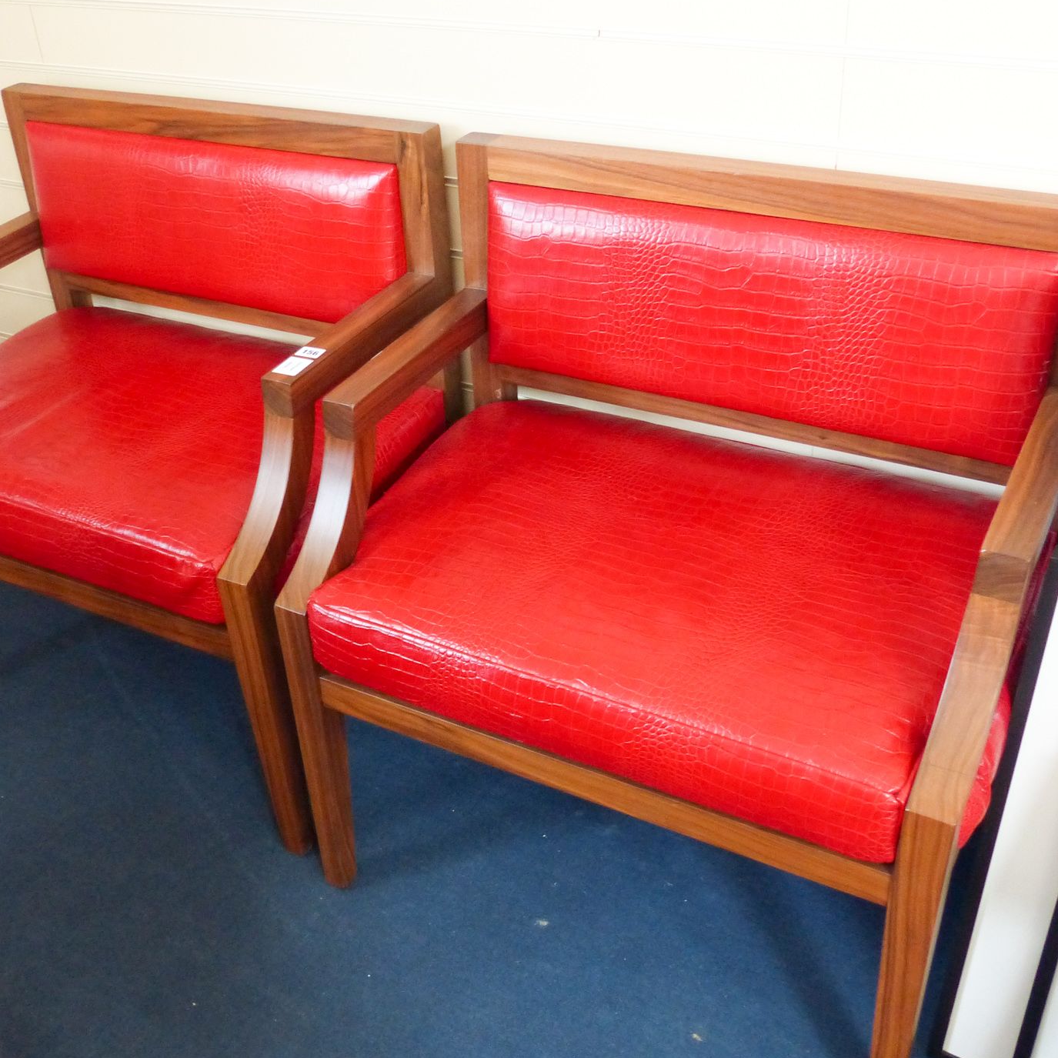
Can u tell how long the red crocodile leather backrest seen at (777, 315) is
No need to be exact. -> about 2 feet
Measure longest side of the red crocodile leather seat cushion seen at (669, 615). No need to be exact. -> about 2 feet
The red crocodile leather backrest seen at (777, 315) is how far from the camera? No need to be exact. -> about 7 feet
